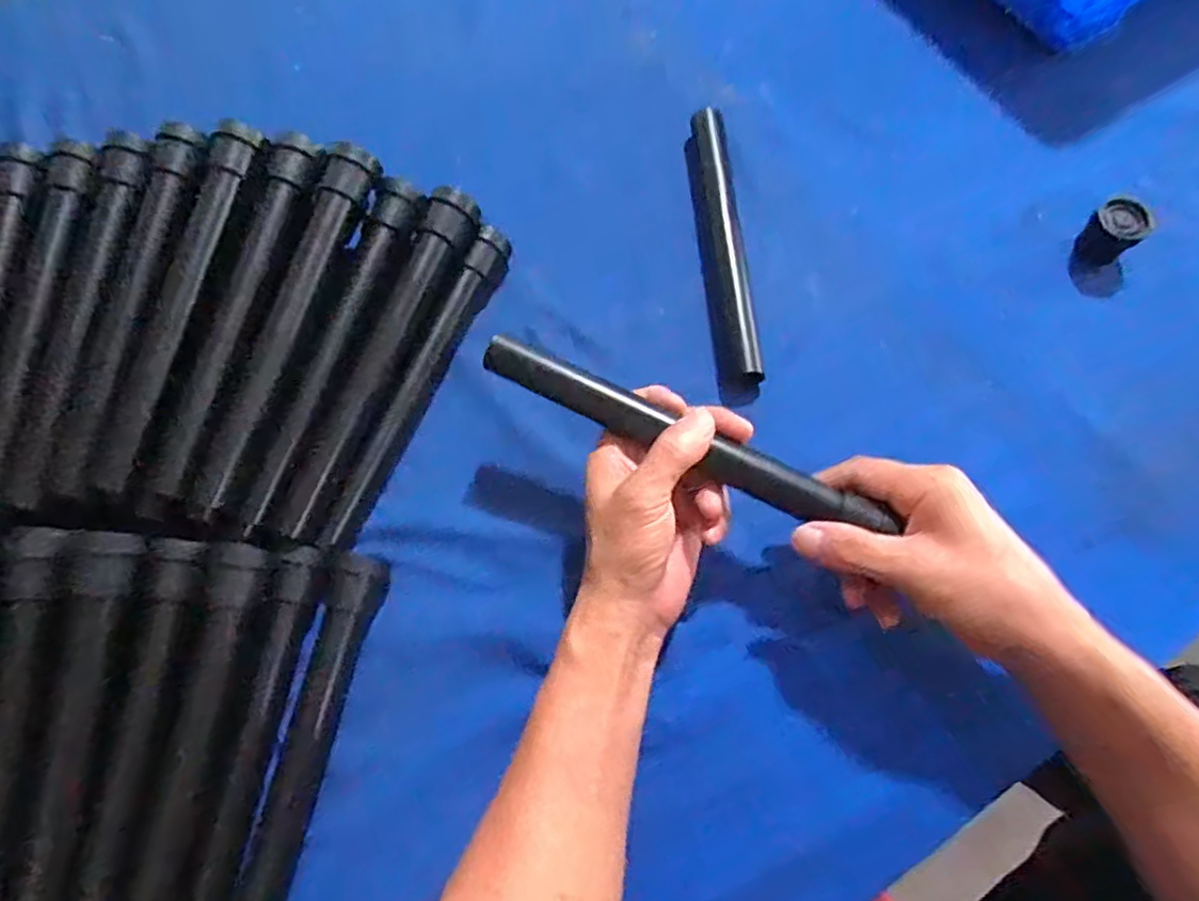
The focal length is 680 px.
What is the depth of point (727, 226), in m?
0.477
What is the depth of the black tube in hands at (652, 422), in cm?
38.1
